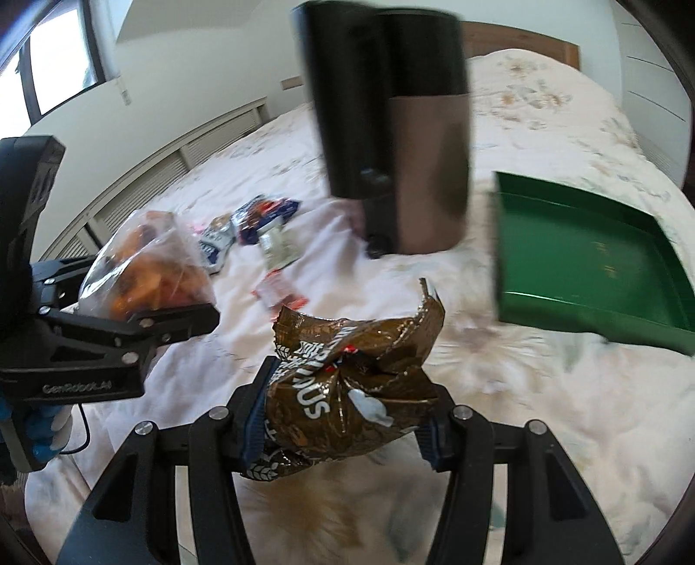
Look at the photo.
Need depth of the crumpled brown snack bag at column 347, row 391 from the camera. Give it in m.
0.077 metres
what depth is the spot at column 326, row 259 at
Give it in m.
0.264 metres
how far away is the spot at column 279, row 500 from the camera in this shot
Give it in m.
0.126 metres
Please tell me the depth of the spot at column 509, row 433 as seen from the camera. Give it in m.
0.065 metres
